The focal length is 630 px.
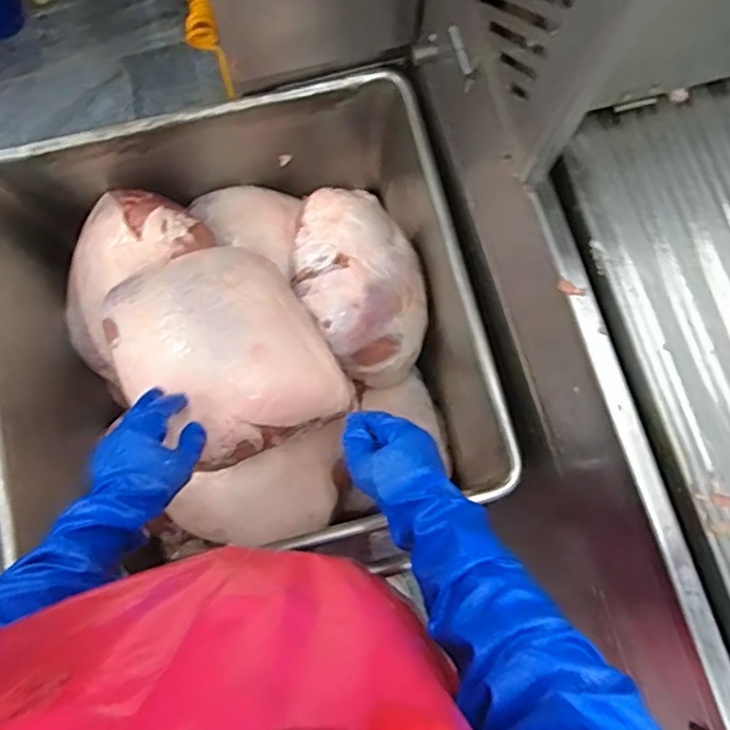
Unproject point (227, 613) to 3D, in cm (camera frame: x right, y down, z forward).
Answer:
(-8.0, 14.4, 36.4)

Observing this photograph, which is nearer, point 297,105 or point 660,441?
point 660,441

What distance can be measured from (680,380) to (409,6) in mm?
568

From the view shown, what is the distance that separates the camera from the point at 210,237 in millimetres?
988

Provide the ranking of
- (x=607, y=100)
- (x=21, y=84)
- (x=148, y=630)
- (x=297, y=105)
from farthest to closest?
(x=21, y=84), (x=297, y=105), (x=607, y=100), (x=148, y=630)

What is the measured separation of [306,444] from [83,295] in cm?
44.9

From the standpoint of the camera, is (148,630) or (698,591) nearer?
(148,630)

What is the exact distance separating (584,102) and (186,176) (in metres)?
0.81

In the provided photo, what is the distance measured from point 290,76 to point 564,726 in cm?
85.1

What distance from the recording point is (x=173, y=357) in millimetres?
806

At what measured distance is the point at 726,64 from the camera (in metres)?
0.61

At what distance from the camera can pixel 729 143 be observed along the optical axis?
2.073 feet

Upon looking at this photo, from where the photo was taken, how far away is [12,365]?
1051mm

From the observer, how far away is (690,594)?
1.801 ft

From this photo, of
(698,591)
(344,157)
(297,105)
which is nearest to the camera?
(698,591)

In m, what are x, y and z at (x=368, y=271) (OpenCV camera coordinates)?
(0.005, -0.138, 0.920)

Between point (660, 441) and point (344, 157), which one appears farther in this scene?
point (344, 157)

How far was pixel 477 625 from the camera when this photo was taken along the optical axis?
47.4cm

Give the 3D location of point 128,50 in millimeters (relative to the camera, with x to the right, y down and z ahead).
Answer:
(-690, -918, 1833)

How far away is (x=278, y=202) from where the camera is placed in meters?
1.14

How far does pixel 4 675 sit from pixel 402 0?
807 mm

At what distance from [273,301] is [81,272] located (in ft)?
1.30

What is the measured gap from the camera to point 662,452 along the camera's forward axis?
0.58 meters
